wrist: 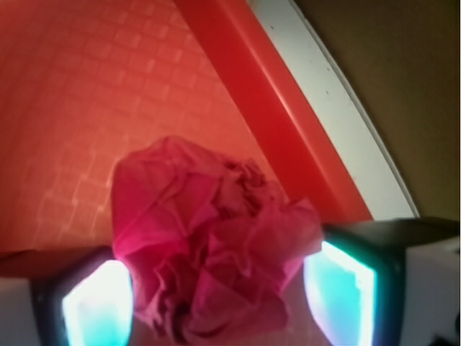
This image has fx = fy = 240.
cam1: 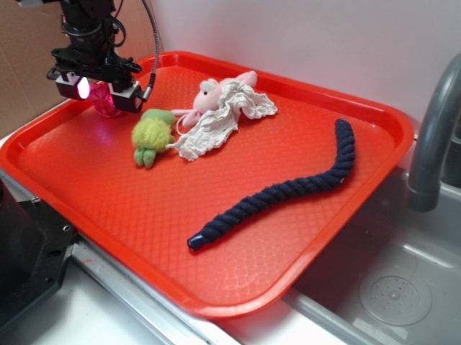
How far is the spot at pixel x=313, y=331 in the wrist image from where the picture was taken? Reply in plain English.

The distance from the camera to the spot at pixel x=313, y=331 in the wrist image is 8.2 centimeters.

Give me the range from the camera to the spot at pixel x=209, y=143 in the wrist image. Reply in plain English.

Seen from the camera, the spot at pixel x=209, y=143 in the wrist image lies at a depth of 8.8 centimeters.

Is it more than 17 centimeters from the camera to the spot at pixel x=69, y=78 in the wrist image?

no

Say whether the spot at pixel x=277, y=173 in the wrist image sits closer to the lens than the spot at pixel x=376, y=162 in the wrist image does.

yes

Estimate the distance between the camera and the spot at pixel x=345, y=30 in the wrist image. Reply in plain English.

The distance between the lens and the spot at pixel x=345, y=30 in the wrist image is 10.5 centimeters.

